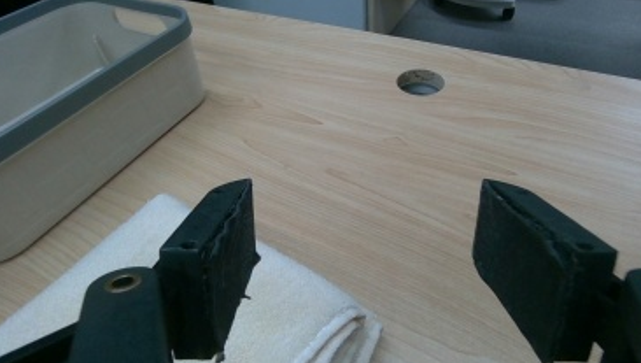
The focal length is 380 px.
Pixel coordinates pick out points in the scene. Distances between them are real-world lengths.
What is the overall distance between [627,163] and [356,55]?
28.6 cm

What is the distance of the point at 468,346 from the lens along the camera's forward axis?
214mm

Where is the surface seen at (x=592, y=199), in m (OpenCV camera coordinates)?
(0.202, 0.013, 0.274)

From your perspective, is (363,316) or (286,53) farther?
(286,53)

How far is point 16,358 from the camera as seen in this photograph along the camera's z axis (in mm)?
59

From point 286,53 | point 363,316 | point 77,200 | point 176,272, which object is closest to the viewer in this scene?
point 176,272

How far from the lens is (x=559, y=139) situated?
1.048 ft

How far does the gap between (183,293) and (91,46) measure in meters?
0.49

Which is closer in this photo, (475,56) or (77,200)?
(77,200)

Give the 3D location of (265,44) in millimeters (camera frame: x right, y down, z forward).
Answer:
(-69, -173, 483)

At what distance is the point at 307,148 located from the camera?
34.1cm

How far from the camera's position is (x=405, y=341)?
8.64 inches

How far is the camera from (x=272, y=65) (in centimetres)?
44.5

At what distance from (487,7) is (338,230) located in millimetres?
1823

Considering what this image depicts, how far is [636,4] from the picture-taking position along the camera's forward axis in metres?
1.61

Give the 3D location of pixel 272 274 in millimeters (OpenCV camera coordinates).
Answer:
(-25, 48, 198)

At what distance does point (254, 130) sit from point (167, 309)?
310 mm

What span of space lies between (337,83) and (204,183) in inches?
7.05

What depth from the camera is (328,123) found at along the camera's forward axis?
36.3cm

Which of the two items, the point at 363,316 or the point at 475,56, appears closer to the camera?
the point at 363,316

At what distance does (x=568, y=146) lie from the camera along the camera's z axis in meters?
0.31

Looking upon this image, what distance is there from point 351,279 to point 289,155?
13.2 centimetres

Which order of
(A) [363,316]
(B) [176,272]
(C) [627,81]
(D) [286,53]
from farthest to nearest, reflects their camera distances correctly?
1. (D) [286,53]
2. (C) [627,81]
3. (A) [363,316]
4. (B) [176,272]
